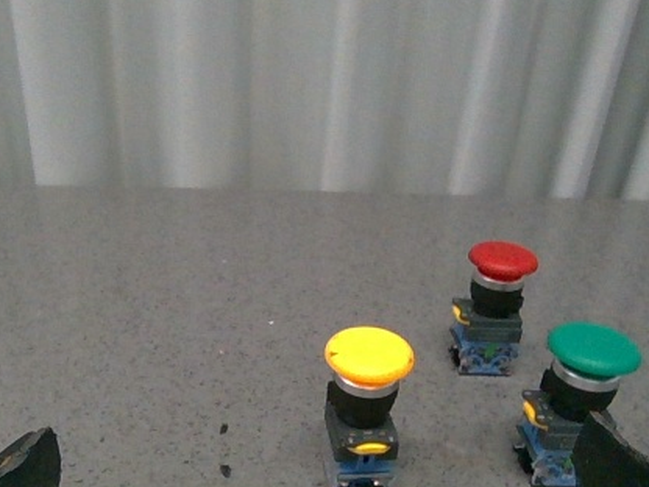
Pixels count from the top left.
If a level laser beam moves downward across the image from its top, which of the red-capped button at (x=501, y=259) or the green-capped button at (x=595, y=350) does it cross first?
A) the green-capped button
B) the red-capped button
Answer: B
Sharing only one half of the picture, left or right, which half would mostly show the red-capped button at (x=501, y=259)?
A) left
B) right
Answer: B
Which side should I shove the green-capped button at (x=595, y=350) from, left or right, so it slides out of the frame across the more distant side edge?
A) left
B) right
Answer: B
